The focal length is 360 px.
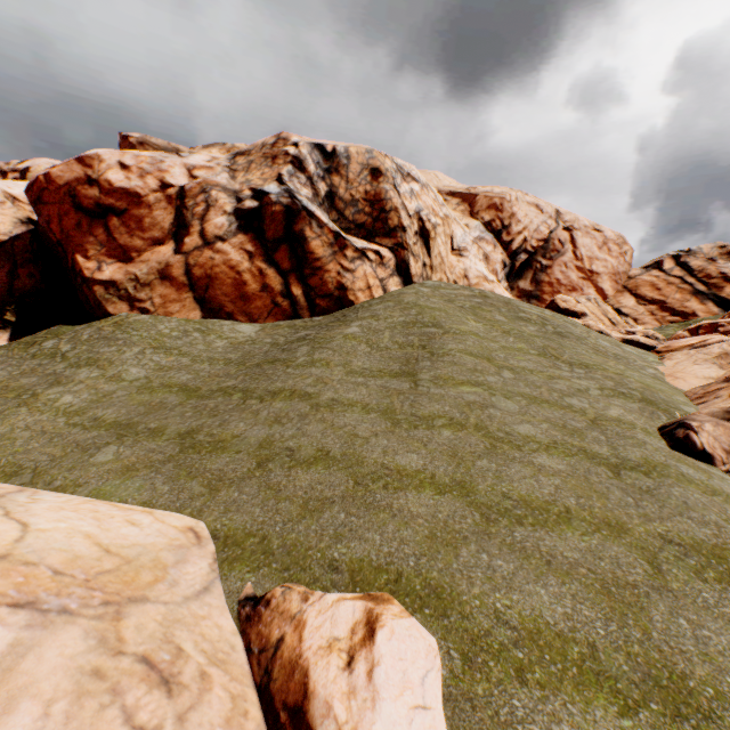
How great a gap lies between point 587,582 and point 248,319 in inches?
924

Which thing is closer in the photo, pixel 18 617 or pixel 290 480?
pixel 18 617

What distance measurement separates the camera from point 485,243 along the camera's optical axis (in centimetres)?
4519

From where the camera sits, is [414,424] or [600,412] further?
[600,412]

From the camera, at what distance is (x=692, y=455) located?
36.3 ft

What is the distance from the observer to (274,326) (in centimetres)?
2470

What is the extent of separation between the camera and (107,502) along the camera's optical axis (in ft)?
25.6

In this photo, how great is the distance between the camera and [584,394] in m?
14.6

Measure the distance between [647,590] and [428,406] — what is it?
7447mm

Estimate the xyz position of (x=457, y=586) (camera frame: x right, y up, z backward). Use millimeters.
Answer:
(1615, -3853, -6340)

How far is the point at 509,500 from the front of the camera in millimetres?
8383

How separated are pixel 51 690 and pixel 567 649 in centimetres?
667

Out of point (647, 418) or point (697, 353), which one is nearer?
point (647, 418)

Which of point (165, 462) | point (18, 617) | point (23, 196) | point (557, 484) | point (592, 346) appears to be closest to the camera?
point (18, 617)

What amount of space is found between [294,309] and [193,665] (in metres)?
22.5

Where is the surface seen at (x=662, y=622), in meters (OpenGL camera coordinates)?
(4.72, -4.08, -5.79)

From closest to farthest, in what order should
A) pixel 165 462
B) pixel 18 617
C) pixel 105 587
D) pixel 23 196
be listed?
pixel 18 617, pixel 105 587, pixel 165 462, pixel 23 196

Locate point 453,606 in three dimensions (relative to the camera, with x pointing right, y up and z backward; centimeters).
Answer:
(145, -396, -600)

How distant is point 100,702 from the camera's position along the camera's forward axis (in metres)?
4.15

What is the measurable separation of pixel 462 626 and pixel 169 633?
441cm

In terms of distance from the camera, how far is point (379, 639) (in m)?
5.31

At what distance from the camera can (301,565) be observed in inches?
278

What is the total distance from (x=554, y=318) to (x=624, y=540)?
21486 millimetres
